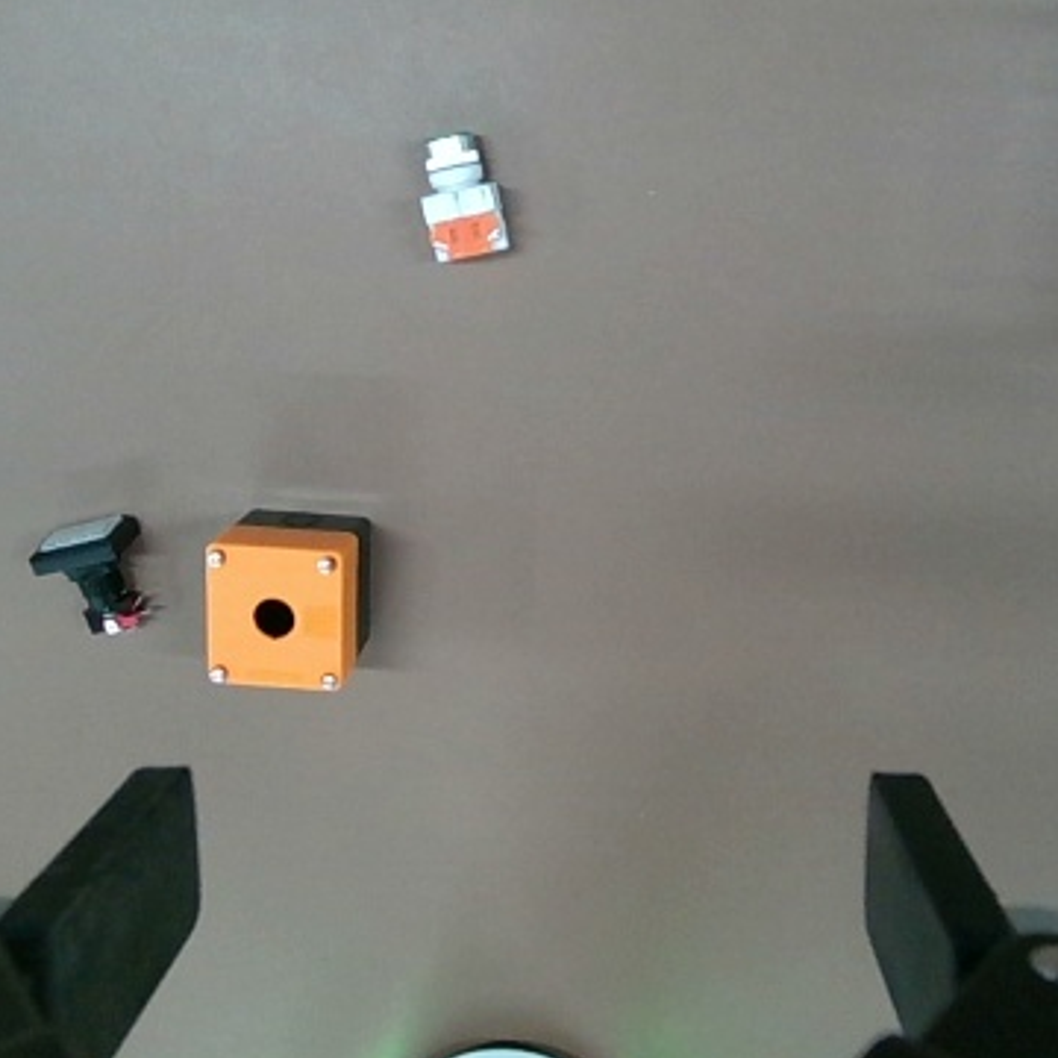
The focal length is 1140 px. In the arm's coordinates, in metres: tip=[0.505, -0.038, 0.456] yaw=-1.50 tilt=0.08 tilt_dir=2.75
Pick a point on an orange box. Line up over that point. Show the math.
Orange box: pixel (289, 571)
Where the gripper would land: (614, 387)
Error right in the picture ≈ -0.166 m
Error up in the picture ≈ -0.085 m
Picture right, in the arm's axes = (cos(yaw), sin(yaw)) = (cos(-1.50), sin(-1.50)) = (0.071, -0.997)
Picture up, in the arm's axes = (-sin(yaw), cos(yaw)) = (0.997, 0.071)
Move = error right * picture right + error up * picture up = -0.166 * (0.071, -0.997) + (-0.085) * (0.997, 0.071) = (-0.097, 0.159) m
Target = tip + move = (0.505, -0.038) + (-0.097, 0.159) = (0.408, 0.121) m
Distance to move = sqrt((-0.097)^2 + 0.159^2) = 0.186 m
Lined up already (within 0.02 m)? 0.186 >= 0.02, so no
